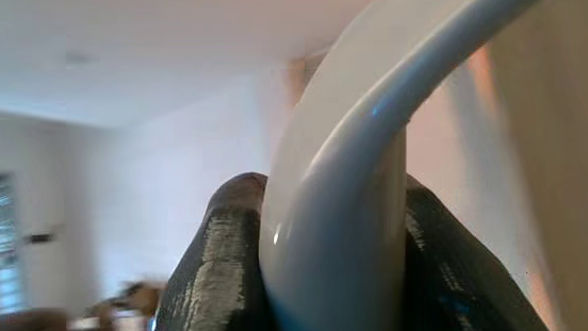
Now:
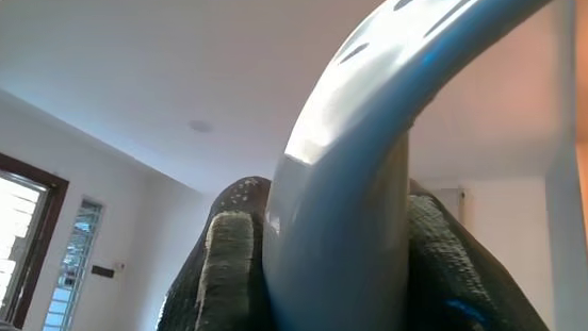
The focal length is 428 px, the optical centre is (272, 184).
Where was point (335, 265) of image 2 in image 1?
on the gripper
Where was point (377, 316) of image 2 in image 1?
on the gripper
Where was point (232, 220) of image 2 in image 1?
on the gripper
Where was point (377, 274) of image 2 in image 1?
on the gripper
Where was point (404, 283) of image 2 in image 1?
on the gripper
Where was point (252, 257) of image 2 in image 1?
on the gripper
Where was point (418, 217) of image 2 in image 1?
on the gripper
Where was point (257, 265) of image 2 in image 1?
on the gripper
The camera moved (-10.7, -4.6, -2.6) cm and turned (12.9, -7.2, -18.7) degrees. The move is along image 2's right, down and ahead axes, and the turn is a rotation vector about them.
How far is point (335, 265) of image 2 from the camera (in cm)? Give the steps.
In image 1: it moves with the camera, so can't triangulate
Estimated depth ~ 5.7 cm
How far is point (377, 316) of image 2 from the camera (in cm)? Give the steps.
In image 1: it moves with the camera, so can't triangulate
Estimated depth ~ 5.9 cm
